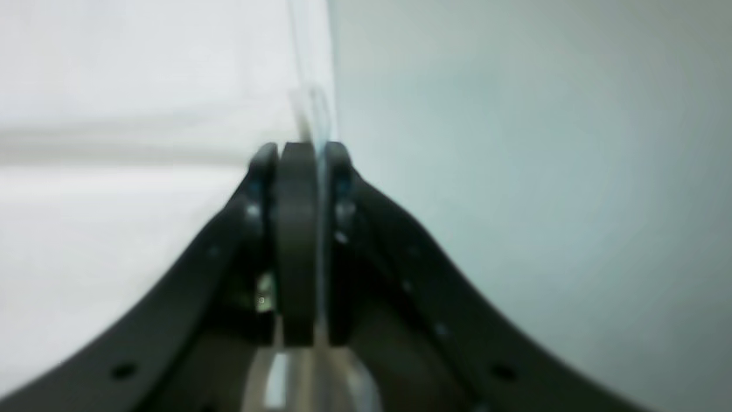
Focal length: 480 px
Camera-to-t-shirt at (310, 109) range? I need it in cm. 13.5 cm
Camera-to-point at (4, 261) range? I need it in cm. 12.4 cm
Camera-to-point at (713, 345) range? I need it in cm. 13.2 cm
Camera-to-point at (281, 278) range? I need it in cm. 9.6 cm
